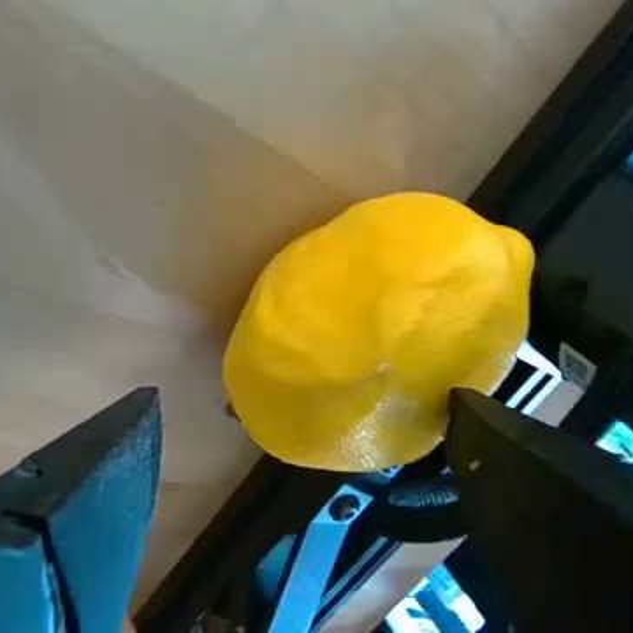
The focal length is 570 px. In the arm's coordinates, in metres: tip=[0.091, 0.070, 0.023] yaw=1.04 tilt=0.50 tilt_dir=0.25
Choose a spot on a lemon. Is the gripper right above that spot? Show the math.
Lemon: at (385, 329)
Spot straight below the gripper: (318, 411)
Offset right in the picture ≈ 0.011 m
Offset up in the picture ≈ 0.018 m
Picture right, in the arm's axes = (cos(yaw), sin(yaw)) = (cos(1.04), sin(1.04)) = (0.506, 0.862)
Picture up, in the arm's axes = (-sin(yaw), cos(yaw)) = (-0.862, 0.506)
Move = offset right × picture right + offset up × picture up = 0.011 × (0.506, 0.862) + 0.018 × (-0.862, 0.506) = (-0.010, 0.019) m
Target = tip + move = (0.091, 0.070) + (-0.010, 0.019) = (0.081, 0.089) m
Length of the move = √((-0.010)² + 0.019²) = 0.021 m
Lined up (within 0.02 m)? 0.021 ≥ 0.02, so no
